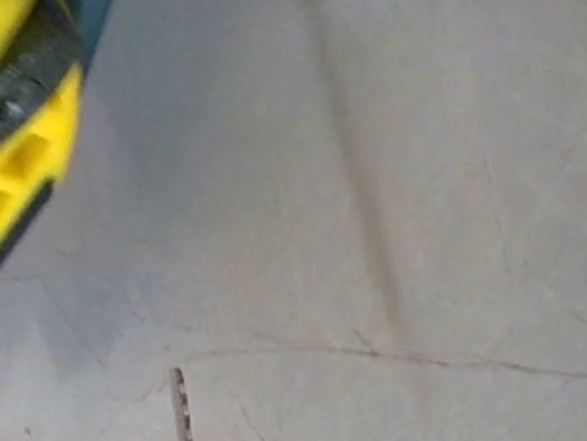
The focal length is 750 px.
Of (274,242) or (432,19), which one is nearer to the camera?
(432,19)

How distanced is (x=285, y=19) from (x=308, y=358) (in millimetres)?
84

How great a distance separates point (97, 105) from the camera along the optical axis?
0.259 m

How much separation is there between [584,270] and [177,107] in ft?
0.431

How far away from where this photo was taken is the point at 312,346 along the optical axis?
17.1 centimetres

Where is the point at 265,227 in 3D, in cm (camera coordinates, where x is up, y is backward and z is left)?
(-0.2, -18.7, 0.7)

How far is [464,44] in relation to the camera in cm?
15.2

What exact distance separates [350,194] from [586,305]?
0.189 feet

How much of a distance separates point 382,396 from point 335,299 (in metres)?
0.025

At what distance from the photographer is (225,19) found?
21.0 cm

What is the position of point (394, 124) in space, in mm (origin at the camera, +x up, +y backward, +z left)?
(20, -162, -21)

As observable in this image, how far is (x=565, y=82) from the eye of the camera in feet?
0.446

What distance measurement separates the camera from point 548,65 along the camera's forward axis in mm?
139

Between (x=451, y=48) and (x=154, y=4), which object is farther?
(x=154, y=4)

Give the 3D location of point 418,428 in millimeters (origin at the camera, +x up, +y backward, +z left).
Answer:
(-41, -147, -25)

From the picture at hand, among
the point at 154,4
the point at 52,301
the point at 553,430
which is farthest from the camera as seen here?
the point at 52,301

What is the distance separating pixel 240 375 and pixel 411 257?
0.194 ft

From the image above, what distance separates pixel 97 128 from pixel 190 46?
0.055 metres

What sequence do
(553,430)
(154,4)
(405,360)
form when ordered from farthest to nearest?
(154,4) > (405,360) > (553,430)

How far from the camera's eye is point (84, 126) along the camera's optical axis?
0.265 m

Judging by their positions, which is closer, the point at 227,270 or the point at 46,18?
the point at 46,18

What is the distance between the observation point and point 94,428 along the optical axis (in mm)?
237

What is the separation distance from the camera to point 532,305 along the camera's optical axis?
0.440ft
